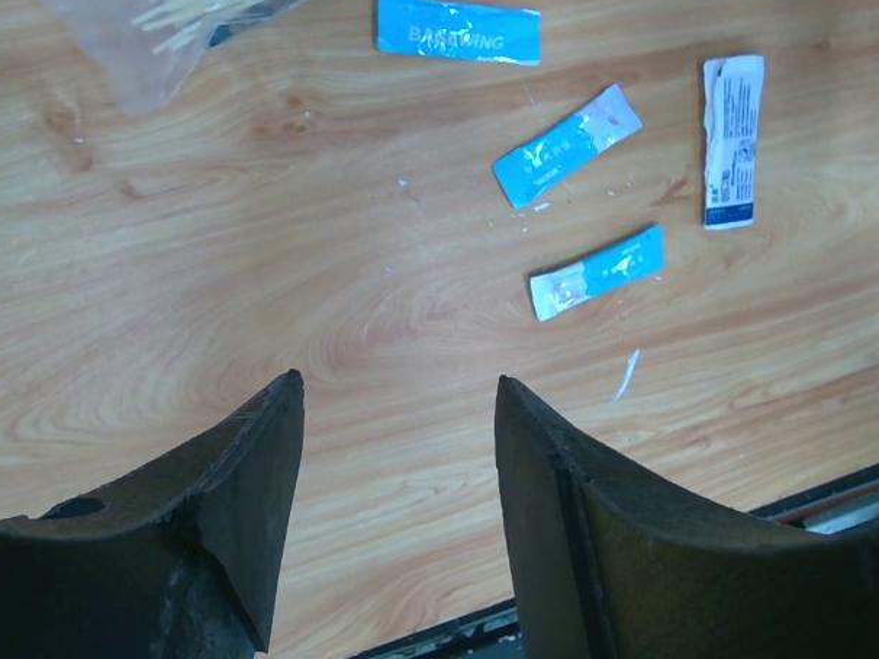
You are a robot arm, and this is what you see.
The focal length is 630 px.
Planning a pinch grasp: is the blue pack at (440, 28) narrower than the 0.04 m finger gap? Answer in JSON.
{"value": true}
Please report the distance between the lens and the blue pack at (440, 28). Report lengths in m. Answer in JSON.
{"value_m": 0.272}
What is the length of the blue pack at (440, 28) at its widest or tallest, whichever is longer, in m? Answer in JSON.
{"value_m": 0.075}
